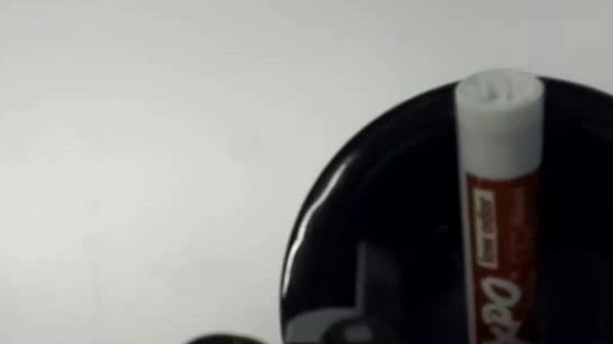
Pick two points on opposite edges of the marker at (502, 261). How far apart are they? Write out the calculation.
Actual size ≈ 1.7 cm
Opposite edges: (464, 261), (537, 261)
Size in the image = 537 - 464 = 73 px
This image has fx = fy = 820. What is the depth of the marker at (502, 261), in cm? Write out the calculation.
Depth = focal length × actual size / size in the image = 820 × 1.7 / 73 = 19.1 cm
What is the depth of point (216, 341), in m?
0.12
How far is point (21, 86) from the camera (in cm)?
29.8
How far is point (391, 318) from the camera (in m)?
0.14
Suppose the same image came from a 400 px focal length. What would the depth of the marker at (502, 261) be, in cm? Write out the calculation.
Depth = focal length × actual size / size in the image = 400 × 1.7 / 73 = 9.3 cm
